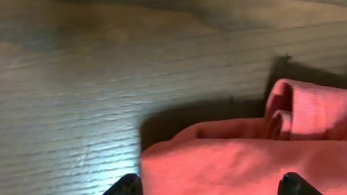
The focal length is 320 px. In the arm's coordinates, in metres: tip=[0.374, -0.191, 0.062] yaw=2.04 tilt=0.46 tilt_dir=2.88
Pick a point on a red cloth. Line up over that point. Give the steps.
Red cloth: pixel (338, 185)
Where the gripper would land: (171, 135)
Error right in the picture: about 0.070 m
Error up in the picture: about -0.021 m
Picture right, in the arm's axes = (cos(yaw), sin(yaw)) = (cos(2.04), sin(2.04)) = (-0.452, 0.892)
Picture up, in the arm's axes = (-sin(yaw), cos(yaw)) = (-0.892, -0.452)
Move = error right * picture right + error up * picture up = 0.070 * (-0.452, 0.892) + (-0.021) * (-0.892, -0.452) = (-0.013, 0.072) m
Goal = tip + move = (0.374, -0.191) + (-0.013, 0.072) = (0.361, -0.119) m
Length of the move = sqrt((-0.013)^2 + 0.072^2) = 0.073 m
Lined up already (within 0.02 m)? 0.073 >= 0.02, so no
